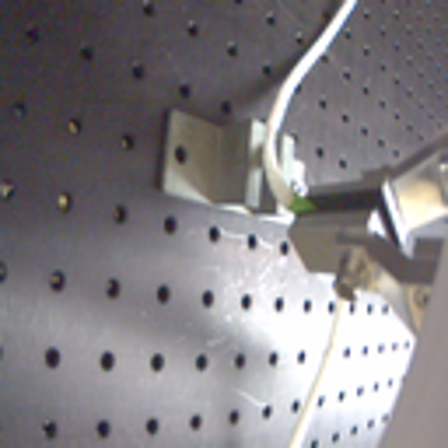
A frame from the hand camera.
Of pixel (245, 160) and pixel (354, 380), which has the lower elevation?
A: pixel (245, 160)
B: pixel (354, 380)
B: pixel (354, 380)
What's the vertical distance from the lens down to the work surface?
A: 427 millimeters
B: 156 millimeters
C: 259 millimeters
B: 156 millimeters
